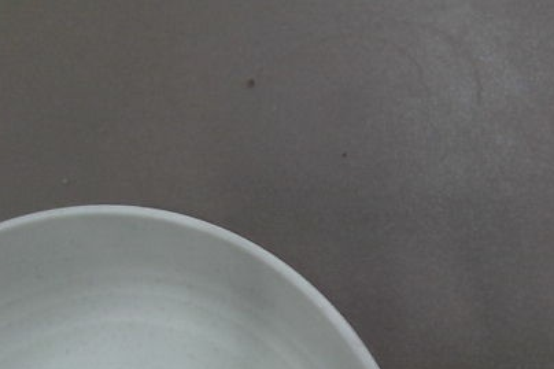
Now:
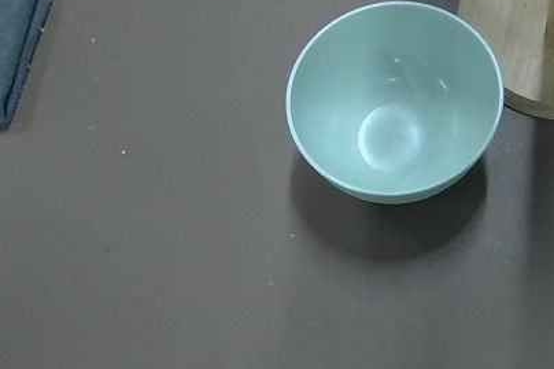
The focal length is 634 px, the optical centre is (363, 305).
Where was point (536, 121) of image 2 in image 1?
out of view
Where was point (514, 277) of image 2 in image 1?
out of view
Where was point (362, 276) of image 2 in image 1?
out of view
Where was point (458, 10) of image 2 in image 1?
out of view
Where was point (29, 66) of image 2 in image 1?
out of view
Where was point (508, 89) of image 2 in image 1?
out of view
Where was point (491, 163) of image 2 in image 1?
out of view
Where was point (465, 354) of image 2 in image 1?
out of view
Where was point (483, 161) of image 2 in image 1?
out of view
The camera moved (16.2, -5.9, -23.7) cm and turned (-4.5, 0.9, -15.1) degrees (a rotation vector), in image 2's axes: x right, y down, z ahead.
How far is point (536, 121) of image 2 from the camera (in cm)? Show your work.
Match in image 1: out of view, so can't triangulate
Depth ≈ 43.8 cm
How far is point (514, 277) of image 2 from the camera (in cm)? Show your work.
Match in image 1: out of view, so can't triangulate
Depth ≈ 41.2 cm
